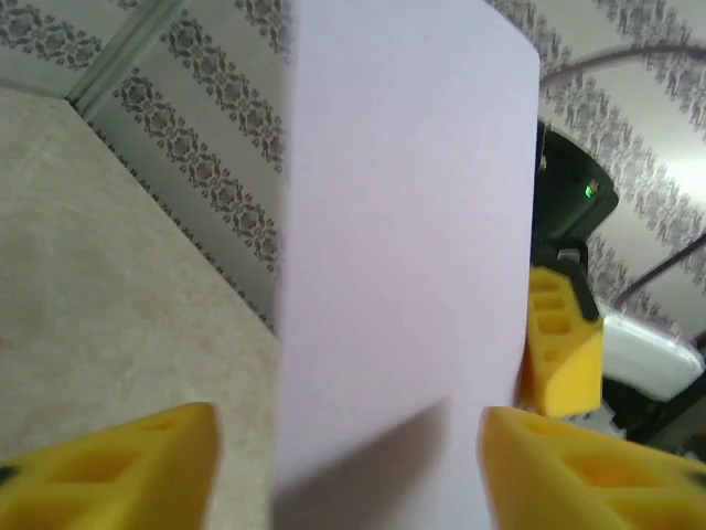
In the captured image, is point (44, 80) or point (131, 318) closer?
point (131, 318)

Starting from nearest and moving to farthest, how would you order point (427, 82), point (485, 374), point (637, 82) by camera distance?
point (427, 82) < point (485, 374) < point (637, 82)

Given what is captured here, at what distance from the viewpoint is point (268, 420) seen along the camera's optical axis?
0.56 metres

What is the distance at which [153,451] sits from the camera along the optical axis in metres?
0.07

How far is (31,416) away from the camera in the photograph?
33.1 centimetres

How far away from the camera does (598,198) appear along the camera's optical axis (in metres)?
0.27

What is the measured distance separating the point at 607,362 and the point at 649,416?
0.10 meters

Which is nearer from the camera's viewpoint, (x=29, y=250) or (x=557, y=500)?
(x=557, y=500)

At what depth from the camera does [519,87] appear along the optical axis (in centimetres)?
12.3

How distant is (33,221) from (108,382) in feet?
0.68

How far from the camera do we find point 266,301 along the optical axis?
80.6 cm

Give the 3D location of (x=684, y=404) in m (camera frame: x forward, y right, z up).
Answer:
(0.393, 0.311, -0.125)

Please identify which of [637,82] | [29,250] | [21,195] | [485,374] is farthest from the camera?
[637,82]

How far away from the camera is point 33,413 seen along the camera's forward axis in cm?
33.4

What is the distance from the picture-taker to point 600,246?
70.5 cm

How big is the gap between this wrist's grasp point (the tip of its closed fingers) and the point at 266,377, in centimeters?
55.7

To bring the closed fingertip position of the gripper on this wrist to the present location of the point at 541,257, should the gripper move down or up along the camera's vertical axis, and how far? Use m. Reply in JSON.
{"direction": "up", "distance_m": 0.039}

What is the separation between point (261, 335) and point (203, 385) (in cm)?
19.6

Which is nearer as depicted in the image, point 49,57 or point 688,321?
point 49,57

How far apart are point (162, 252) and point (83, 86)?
1.223ft

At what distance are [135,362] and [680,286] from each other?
2.693 feet

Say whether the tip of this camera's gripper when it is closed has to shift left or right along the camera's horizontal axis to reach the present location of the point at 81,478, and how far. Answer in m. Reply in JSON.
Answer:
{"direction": "left", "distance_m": 0.045}

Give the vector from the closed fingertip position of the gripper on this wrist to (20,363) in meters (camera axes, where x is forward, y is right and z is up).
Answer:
(0.258, -0.268, -0.044)

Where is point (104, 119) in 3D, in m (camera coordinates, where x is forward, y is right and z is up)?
(0.789, -0.443, 0.273)

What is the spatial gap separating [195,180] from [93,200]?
0.23 metres

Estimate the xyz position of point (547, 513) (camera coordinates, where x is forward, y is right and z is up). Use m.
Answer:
(0.065, 0.031, -0.037)

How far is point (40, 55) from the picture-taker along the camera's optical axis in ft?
2.14
